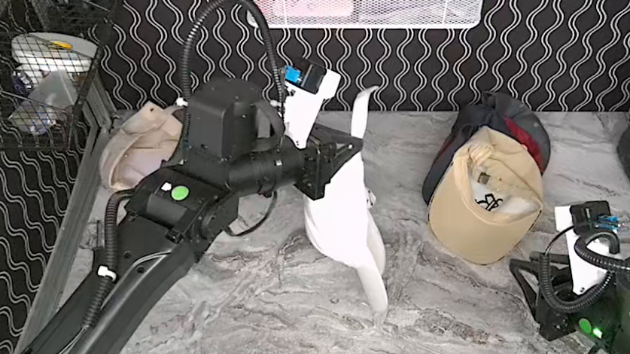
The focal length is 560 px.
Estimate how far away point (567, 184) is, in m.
1.119
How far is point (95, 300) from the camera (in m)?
0.449
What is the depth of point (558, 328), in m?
0.589
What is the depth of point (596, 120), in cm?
122.9
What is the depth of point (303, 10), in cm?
91.2
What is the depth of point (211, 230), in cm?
52.2
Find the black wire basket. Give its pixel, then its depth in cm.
(34, 53), 81.1 cm
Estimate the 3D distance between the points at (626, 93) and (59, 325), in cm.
119.4
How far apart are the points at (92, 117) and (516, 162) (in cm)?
89.0
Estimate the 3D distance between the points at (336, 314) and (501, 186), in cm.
36.9
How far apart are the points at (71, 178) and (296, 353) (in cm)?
61.1
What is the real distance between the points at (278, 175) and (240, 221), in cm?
47.6
